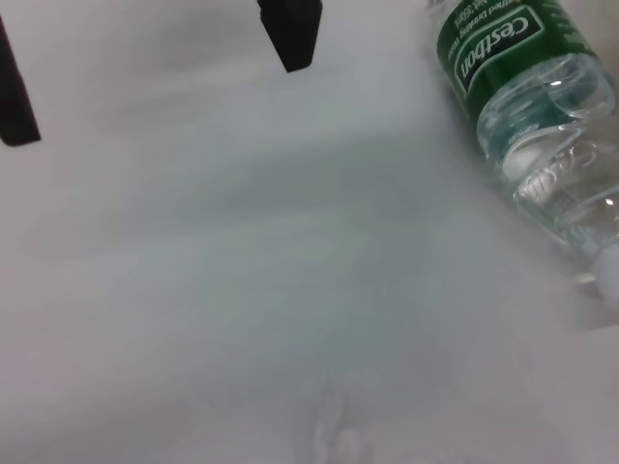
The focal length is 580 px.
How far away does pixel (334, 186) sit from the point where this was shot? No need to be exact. 0.28 m
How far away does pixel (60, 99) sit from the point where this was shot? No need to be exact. 0.32 m
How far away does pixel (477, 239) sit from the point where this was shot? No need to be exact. 0.26 m
